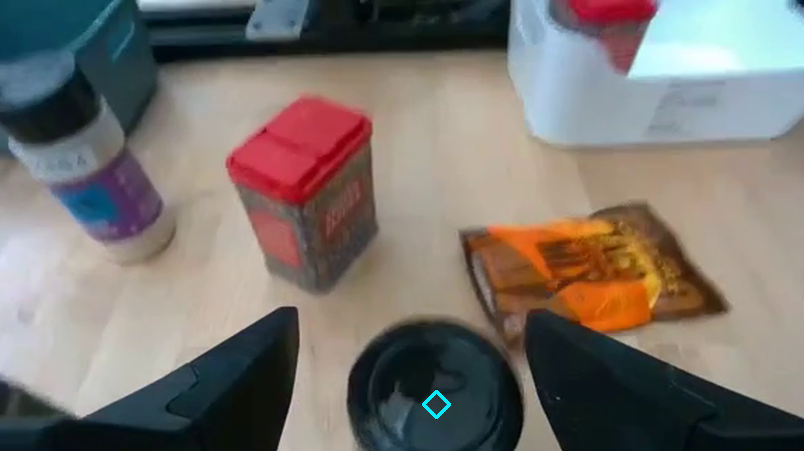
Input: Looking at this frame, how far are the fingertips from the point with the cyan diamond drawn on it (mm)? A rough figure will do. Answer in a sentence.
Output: Right now, the point with the cyan diamond drawn on it is 18 mm from the gripper tips.
